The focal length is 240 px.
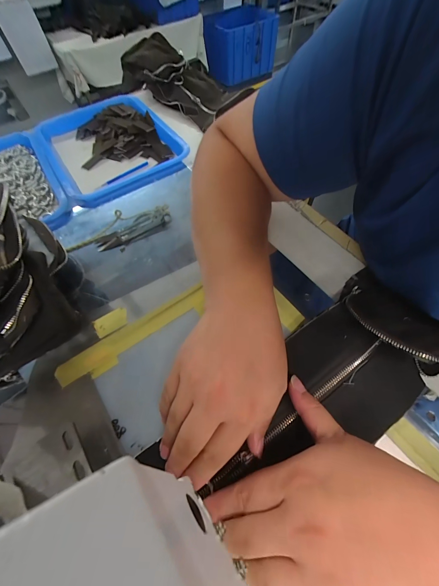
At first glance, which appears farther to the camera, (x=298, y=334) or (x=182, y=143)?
(x=182, y=143)

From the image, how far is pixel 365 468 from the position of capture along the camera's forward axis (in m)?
0.170

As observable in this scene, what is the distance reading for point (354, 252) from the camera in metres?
0.348

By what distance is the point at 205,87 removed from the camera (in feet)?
1.939

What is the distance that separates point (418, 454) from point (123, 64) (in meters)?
0.876

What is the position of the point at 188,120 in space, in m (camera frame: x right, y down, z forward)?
(-0.067, -0.372, 0.527)

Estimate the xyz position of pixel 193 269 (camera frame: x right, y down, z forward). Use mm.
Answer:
(-34, -31, 318)

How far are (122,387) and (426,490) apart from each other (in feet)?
0.843

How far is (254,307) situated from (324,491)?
135mm

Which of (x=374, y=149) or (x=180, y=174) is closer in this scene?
(x=374, y=149)

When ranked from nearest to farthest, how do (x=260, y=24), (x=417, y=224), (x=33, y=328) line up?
1. (x=417, y=224)
2. (x=33, y=328)
3. (x=260, y=24)

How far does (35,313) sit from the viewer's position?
247 mm

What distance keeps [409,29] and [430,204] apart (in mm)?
117

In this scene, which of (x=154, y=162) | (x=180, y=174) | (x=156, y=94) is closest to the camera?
(x=180, y=174)

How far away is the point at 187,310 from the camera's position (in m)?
0.294

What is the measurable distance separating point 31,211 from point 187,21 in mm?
1905

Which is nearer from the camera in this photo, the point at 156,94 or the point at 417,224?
the point at 417,224

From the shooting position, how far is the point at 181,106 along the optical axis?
53.9 centimetres

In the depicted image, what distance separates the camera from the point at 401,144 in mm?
178

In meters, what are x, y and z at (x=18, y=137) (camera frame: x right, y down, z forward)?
(-0.389, -0.301, 0.471)

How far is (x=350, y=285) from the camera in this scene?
0.321 metres

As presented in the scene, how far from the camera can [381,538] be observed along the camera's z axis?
14.1 cm

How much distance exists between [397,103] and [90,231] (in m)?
0.369
